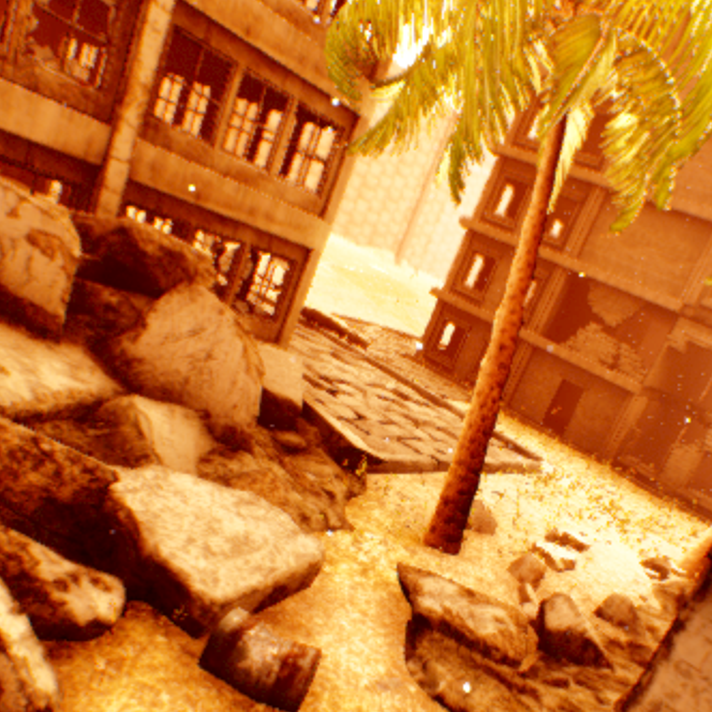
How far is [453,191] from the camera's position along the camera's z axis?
36.8 ft

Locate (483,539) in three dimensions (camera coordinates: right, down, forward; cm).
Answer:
(214, 308, 1091)

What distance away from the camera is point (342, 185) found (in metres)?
16.7

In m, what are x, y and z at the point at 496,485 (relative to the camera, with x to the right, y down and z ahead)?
(3.16, 2.92, 14.73)

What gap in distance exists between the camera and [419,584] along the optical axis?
23.5ft

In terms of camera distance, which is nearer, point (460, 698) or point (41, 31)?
point (460, 698)

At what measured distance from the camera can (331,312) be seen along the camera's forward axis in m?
36.6

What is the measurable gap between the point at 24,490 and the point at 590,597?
24.4 ft

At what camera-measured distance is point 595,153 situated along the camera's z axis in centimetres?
3390

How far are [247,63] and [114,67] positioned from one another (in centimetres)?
255

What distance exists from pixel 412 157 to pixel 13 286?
77.0m

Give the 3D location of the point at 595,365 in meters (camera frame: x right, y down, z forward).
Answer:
(9.01, 0.46, 25.17)

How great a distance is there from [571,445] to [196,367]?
19443 millimetres

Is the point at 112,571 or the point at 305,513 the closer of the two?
the point at 112,571

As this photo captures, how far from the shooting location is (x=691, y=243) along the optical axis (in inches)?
944

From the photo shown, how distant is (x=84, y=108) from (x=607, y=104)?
20.7m

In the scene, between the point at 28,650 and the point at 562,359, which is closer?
the point at 28,650

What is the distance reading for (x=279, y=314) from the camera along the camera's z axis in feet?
55.8

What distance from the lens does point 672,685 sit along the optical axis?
5.61 feet

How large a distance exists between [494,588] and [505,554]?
5.24ft

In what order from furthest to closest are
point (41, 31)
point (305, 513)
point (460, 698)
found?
1. point (41, 31)
2. point (305, 513)
3. point (460, 698)

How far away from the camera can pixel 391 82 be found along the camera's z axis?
1585 centimetres

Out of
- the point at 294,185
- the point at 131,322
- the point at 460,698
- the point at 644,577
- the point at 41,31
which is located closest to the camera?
the point at 460,698
